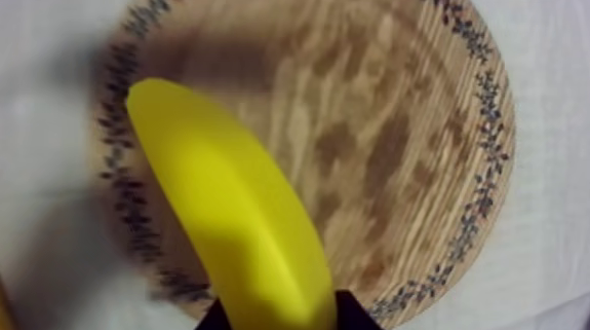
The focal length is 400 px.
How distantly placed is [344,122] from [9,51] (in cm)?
27.4

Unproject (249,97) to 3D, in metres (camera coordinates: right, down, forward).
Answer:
(-0.032, -0.048, 0.278)

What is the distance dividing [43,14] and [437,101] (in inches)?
12.46

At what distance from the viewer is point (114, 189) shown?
277 mm

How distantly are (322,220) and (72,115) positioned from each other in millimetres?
206

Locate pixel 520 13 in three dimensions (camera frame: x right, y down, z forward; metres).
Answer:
(0.194, -0.128, 0.282)

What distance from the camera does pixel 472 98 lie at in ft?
0.925

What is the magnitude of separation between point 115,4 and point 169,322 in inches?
10.00

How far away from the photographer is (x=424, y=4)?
0.271 meters

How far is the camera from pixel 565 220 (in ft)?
1.023

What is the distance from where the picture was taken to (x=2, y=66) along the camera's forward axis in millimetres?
252

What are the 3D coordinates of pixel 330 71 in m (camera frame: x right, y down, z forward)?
(0.026, -0.066, 0.277)

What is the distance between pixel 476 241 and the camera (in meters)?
0.289

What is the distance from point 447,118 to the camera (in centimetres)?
28.4

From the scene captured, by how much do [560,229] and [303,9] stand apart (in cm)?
30.4

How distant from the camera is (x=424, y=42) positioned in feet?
0.909

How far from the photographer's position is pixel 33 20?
252 mm

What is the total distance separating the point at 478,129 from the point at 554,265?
170mm
